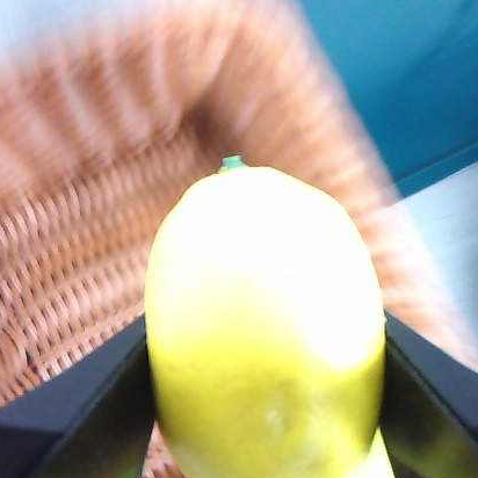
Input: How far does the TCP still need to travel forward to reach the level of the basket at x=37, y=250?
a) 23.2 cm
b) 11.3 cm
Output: b) 11.3 cm
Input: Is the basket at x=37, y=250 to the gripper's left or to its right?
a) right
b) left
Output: b) left
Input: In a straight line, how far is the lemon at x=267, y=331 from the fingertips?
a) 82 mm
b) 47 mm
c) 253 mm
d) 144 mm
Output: b) 47 mm
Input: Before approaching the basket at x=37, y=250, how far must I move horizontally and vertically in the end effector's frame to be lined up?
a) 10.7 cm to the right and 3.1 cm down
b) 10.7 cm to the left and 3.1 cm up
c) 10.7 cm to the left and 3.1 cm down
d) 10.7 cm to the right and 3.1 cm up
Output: c) 10.7 cm to the left and 3.1 cm down
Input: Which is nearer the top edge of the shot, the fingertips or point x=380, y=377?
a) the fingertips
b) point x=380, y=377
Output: a) the fingertips
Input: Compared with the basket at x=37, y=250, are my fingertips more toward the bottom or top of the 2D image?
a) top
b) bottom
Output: b) bottom
